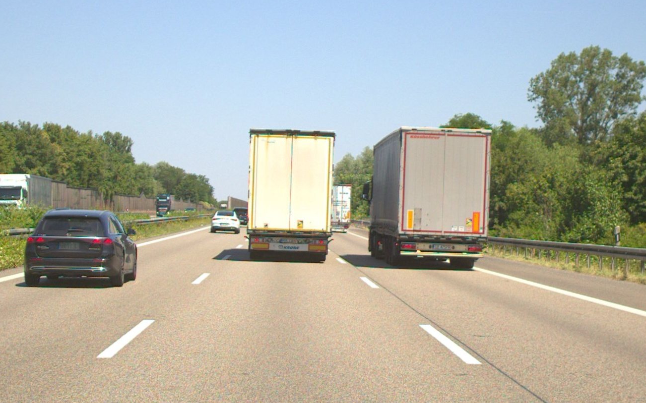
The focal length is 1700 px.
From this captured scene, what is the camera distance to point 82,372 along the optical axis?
15.8 meters

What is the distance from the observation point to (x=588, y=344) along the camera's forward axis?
20339mm

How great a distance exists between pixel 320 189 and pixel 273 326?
92.6ft

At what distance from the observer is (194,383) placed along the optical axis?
14915mm

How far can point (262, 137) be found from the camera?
165ft

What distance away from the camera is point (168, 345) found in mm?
18881

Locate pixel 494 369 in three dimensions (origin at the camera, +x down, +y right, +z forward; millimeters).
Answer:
(1650, 1696, 16759)

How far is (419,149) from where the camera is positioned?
46540mm

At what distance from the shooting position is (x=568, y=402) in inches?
551

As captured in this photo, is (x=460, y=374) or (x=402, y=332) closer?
(x=460, y=374)

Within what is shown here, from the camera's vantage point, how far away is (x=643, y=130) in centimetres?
7874

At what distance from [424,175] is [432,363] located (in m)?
29.4

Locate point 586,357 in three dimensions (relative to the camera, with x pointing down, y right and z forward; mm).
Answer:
(1673, 2854, 18386)

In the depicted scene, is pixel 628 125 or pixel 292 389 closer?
pixel 292 389

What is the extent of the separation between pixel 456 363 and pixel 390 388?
2.79 metres

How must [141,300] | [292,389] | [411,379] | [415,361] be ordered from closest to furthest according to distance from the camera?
[292,389] → [411,379] → [415,361] → [141,300]

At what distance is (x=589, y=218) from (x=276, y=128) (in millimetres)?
26850

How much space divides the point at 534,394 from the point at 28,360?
544 cm

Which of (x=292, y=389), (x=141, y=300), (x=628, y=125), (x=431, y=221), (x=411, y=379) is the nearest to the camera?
(x=292, y=389)

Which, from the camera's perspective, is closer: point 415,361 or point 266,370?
point 266,370

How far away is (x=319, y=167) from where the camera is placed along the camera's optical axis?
165 feet

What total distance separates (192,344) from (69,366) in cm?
289

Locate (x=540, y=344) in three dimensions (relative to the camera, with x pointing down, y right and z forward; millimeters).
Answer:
(1687, 2580, 20205)
